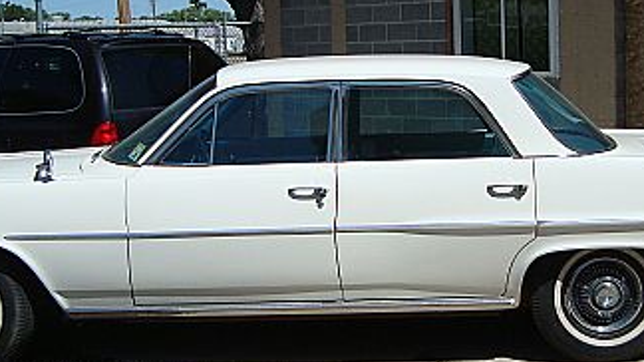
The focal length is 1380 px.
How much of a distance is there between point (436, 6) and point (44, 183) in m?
7.45

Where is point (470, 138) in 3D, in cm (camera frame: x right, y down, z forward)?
(74, -21, 691)

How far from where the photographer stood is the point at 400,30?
14.2 meters

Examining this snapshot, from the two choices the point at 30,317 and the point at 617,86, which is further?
the point at 617,86

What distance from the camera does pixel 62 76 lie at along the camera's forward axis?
1111 cm

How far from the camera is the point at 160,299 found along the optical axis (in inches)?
278

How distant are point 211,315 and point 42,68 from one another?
4.80 m

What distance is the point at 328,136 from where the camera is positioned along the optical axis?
6.98m

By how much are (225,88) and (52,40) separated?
442 cm

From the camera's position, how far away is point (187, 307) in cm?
708

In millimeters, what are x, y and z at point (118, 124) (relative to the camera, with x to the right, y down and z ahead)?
(-1599, -445, 10885)

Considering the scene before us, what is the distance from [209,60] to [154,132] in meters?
4.48

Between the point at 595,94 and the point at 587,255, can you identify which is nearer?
the point at 587,255

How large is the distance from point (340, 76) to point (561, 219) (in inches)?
53.9

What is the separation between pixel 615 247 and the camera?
6675 millimetres

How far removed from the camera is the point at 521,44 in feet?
43.5

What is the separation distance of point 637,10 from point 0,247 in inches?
287

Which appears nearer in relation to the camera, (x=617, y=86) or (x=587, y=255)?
(x=587, y=255)

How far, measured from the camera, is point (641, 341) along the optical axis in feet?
22.6

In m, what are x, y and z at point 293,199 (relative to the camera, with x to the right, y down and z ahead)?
(-0.14, 0.09, 6.83)

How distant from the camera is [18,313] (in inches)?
285
